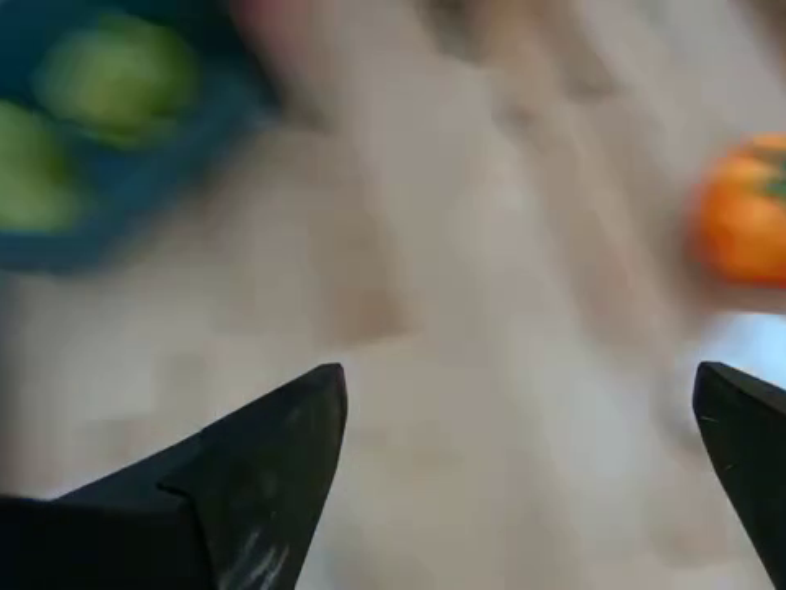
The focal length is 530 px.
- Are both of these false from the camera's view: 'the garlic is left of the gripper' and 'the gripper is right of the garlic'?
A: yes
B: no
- A
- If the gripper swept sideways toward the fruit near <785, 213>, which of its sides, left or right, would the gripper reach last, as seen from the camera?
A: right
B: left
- A
